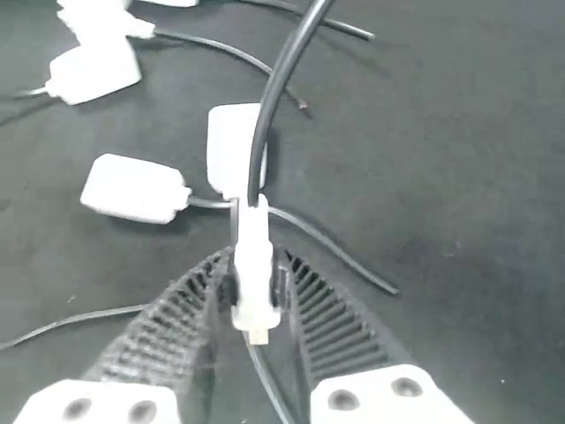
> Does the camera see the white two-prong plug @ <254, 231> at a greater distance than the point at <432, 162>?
No.
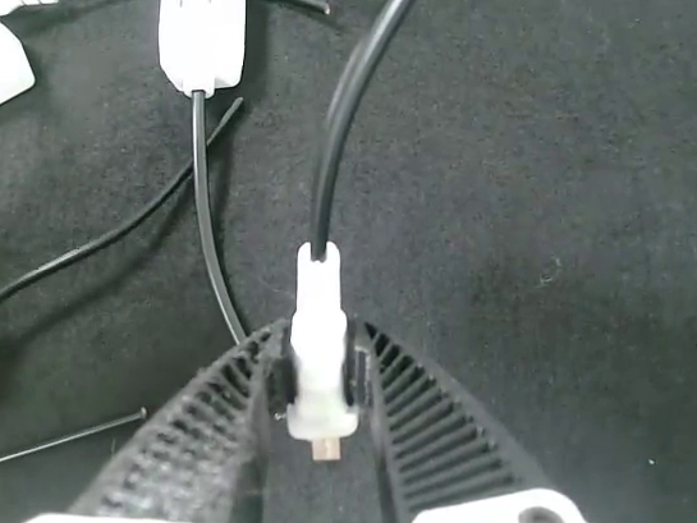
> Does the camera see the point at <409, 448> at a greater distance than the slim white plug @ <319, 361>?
No.
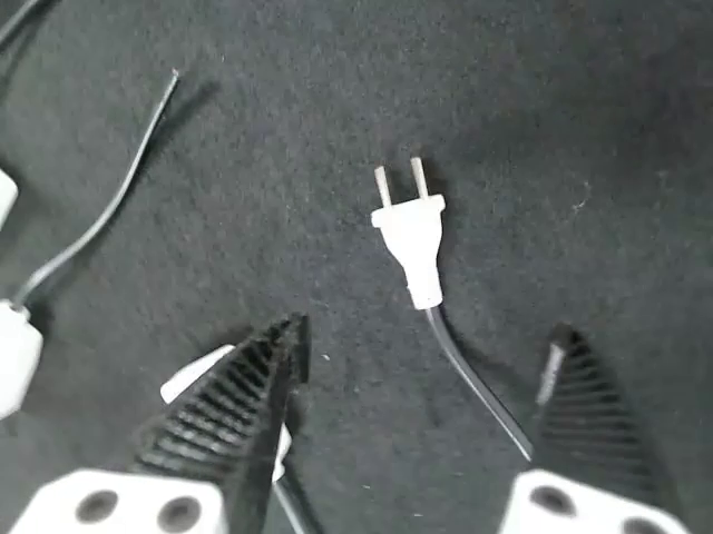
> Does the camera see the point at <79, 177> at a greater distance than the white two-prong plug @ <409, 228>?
Yes.
